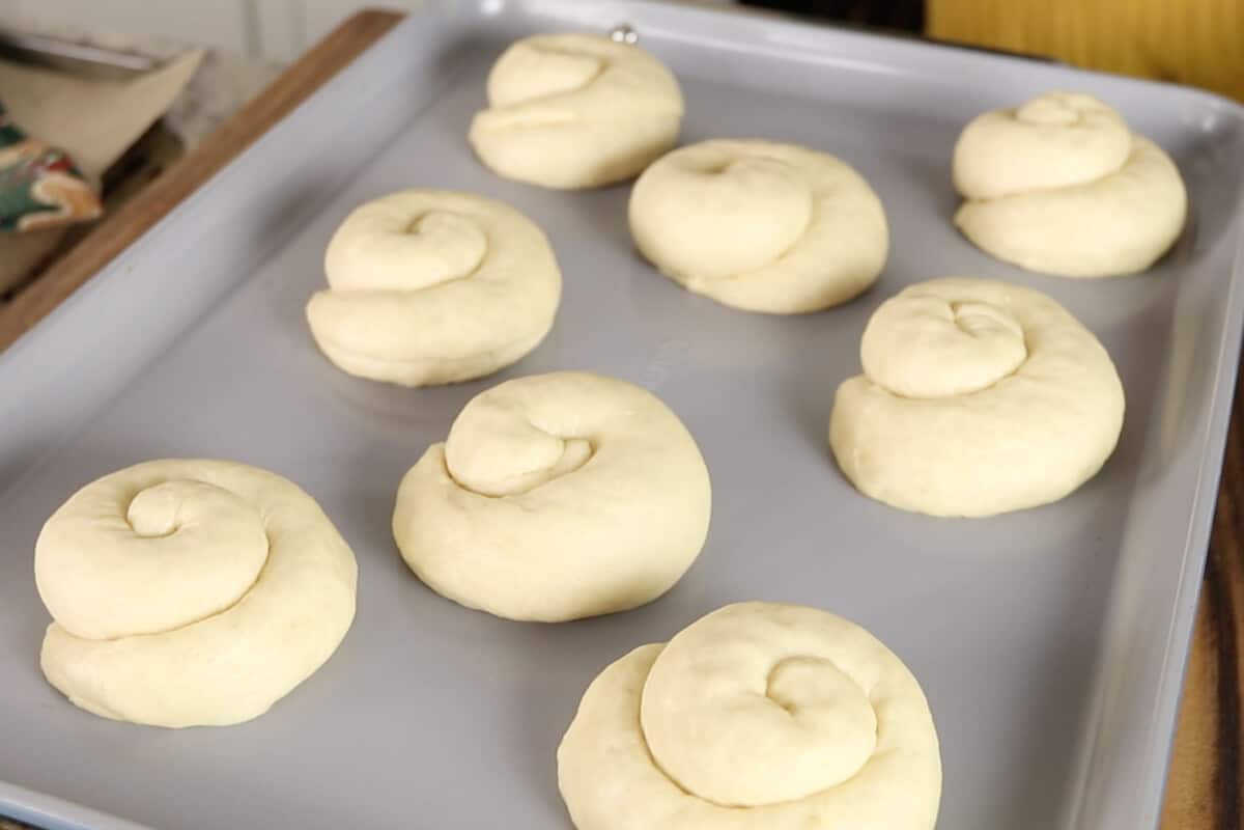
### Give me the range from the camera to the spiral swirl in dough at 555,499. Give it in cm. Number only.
55.3

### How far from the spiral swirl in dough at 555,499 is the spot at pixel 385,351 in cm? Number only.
9.3

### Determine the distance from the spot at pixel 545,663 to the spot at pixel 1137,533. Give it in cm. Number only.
16.3

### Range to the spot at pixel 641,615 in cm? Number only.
56.2

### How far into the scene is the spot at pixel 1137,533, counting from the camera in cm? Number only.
57.8

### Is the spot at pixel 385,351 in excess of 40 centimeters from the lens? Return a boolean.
True

